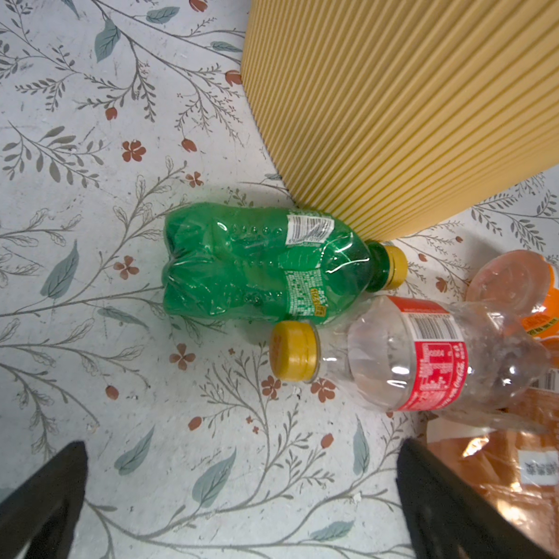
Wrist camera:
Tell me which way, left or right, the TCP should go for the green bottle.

Right, that's it.

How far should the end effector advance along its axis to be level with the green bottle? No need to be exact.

Close to 0.11 meters.

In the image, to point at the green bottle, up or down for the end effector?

In the picture, up.

